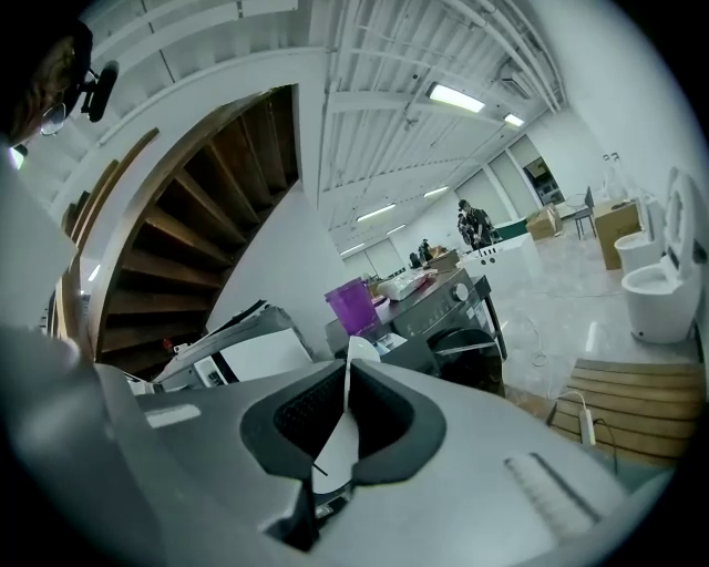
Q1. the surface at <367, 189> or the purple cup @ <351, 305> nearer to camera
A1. The nearer one is the purple cup @ <351, 305>.

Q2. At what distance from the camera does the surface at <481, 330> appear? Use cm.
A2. Estimated at 50.2 cm.

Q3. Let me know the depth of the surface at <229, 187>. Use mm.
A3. The camera is 1039 mm from the surface at <229, 187>.

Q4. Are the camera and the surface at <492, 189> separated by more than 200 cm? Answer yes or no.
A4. yes

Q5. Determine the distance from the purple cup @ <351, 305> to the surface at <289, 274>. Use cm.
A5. I get 143.2 cm.

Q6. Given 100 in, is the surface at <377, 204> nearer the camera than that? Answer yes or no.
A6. no

